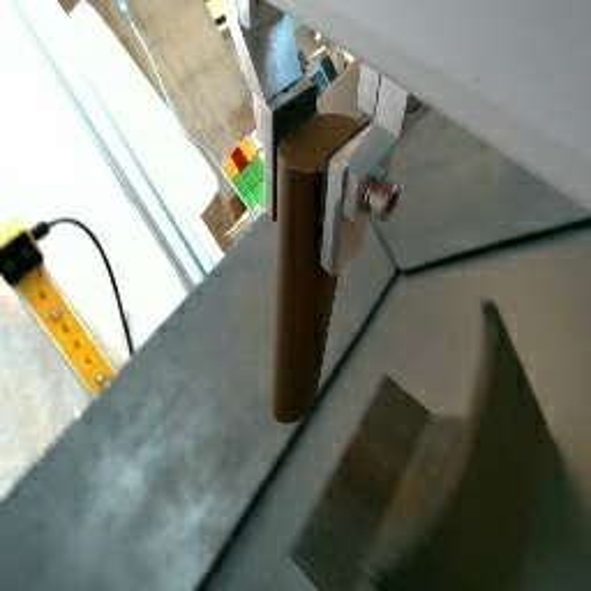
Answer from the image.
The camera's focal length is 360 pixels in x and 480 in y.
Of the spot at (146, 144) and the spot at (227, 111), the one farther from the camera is the spot at (227, 111).
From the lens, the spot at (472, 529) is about 6.1 inches away.
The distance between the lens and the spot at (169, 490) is 13.8 inches.
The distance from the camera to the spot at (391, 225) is 19.2 inches.
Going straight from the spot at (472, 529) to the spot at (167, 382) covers 13.1 inches.
